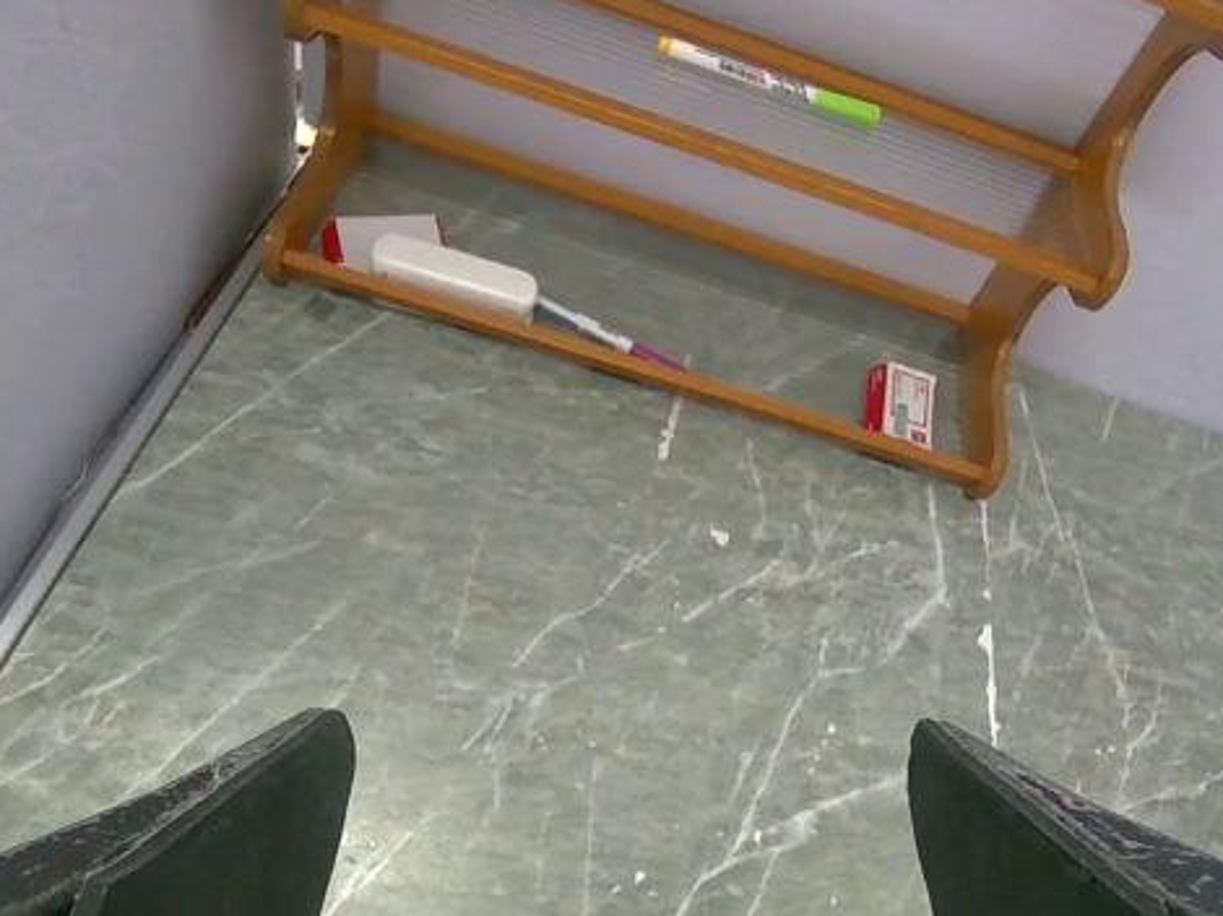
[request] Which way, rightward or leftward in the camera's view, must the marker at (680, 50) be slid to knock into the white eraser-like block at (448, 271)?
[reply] leftward
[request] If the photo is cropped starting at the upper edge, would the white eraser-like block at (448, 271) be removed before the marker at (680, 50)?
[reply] no
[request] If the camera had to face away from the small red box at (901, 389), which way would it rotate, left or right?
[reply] left
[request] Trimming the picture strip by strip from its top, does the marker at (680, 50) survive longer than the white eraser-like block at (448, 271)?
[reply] no
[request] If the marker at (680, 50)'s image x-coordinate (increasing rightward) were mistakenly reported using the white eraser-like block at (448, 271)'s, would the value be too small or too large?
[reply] too small
